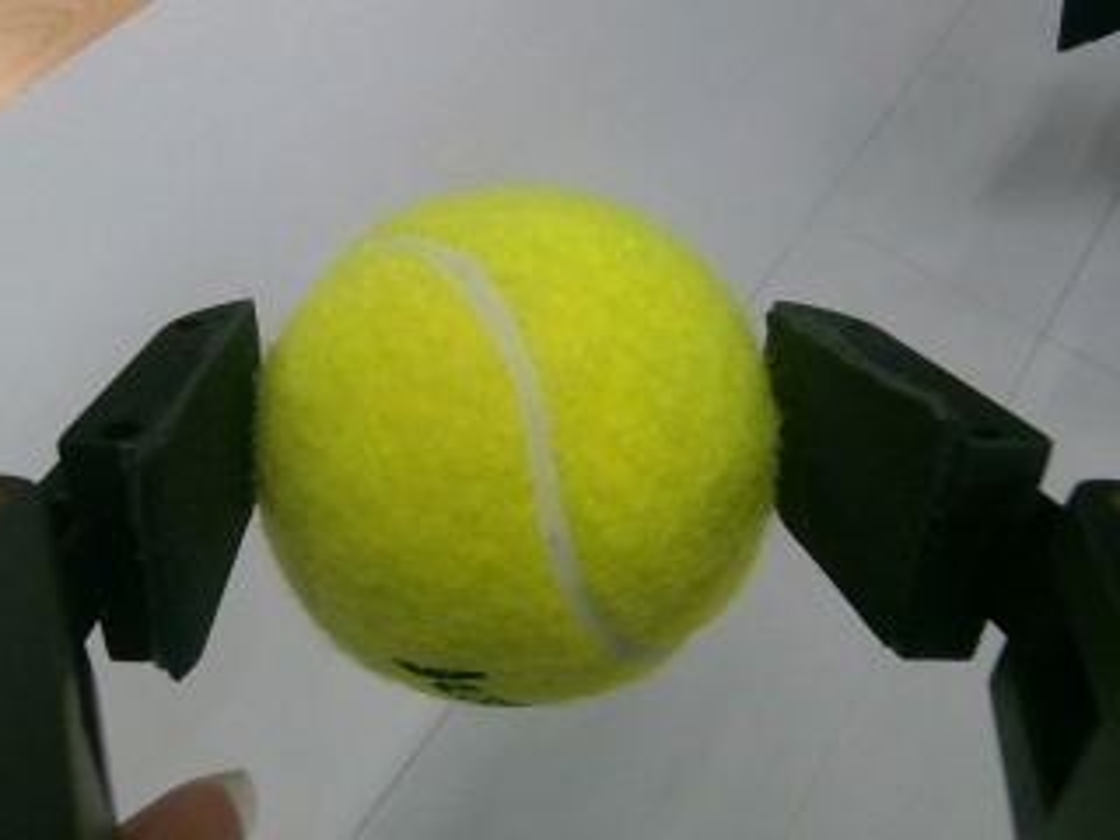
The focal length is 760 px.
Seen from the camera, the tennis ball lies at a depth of 2.5 in.
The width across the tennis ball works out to 2.1 in.
